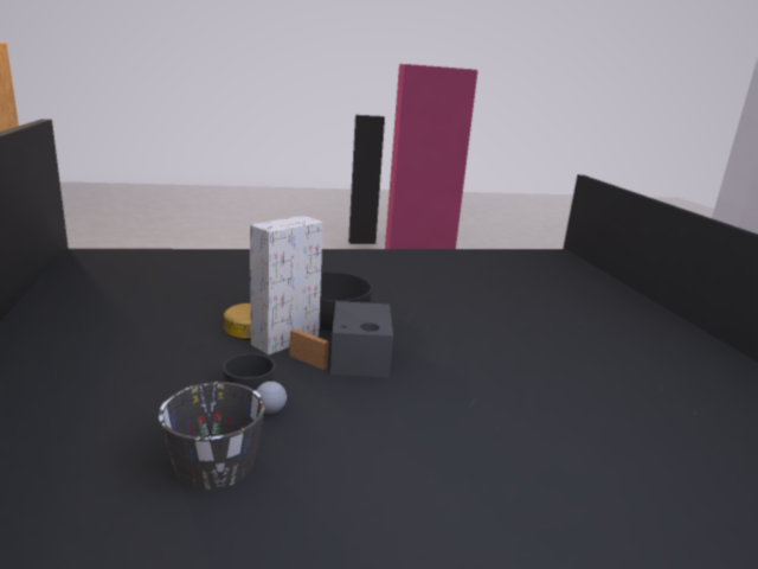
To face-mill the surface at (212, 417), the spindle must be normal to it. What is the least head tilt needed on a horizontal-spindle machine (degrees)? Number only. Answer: 10
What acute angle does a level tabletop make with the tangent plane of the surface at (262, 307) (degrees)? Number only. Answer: 90
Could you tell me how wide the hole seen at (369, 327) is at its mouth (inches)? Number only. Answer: 1.2
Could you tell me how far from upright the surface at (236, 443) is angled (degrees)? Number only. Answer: 10
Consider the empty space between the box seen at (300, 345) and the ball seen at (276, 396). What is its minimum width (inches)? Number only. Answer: 4.5
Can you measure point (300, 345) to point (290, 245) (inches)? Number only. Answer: 6.3
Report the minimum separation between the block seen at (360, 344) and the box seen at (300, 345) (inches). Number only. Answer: 0.2
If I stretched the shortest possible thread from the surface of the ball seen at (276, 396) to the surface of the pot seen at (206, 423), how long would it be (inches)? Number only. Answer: 2.0
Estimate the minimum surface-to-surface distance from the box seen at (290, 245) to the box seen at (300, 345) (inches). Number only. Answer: 0.9
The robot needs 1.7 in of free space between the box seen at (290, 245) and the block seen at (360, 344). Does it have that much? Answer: No
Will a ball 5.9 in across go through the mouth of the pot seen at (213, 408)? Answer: No
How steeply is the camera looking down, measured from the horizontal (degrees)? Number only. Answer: 21
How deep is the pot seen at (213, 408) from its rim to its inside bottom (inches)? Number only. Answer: 2.8
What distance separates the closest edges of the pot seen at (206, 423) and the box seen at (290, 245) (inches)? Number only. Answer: 8.5
